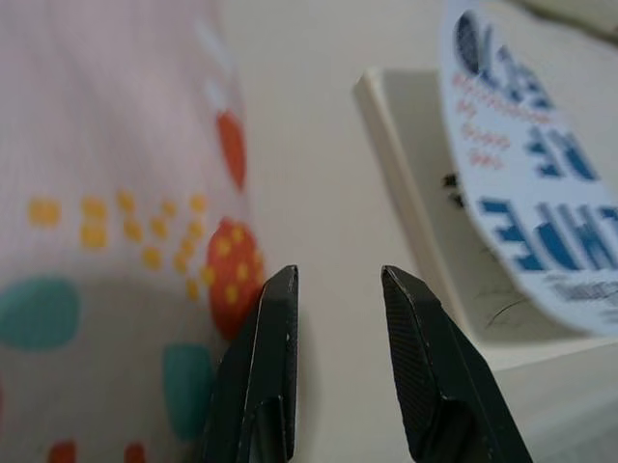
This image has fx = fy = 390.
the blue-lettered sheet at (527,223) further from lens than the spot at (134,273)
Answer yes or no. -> Yes.
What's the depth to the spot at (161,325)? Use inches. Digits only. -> 2.9
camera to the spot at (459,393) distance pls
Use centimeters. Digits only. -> 6.7
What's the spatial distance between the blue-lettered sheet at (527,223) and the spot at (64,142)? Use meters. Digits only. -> 0.193
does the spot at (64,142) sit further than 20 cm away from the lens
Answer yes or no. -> No.
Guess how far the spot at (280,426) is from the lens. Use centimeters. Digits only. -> 6.9
